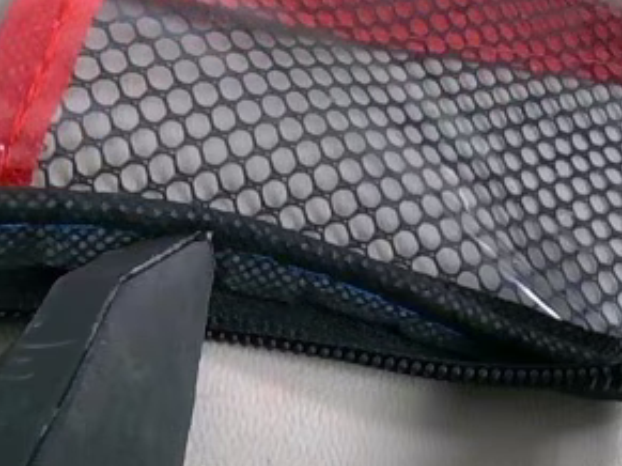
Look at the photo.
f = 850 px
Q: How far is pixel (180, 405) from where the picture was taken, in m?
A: about 0.093 m
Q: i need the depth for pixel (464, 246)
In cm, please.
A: about 12.1 cm
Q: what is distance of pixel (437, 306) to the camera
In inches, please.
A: about 4.4 in
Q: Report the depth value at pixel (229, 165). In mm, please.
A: about 119 mm
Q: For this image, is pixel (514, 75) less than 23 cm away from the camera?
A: yes
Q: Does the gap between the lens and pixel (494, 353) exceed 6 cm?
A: yes
